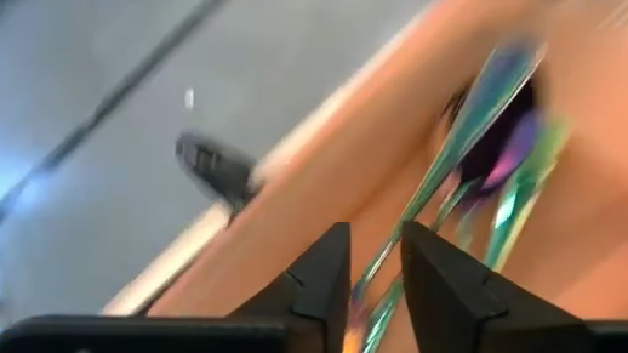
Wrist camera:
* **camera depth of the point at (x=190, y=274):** 145 millimetres.
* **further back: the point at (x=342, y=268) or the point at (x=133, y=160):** The point at (x=133, y=160).
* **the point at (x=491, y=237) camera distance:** 147 millimetres.
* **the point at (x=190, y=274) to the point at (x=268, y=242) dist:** 30 millimetres.
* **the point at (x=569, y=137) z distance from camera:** 155 millimetres.
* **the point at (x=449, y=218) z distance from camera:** 153 millimetres.
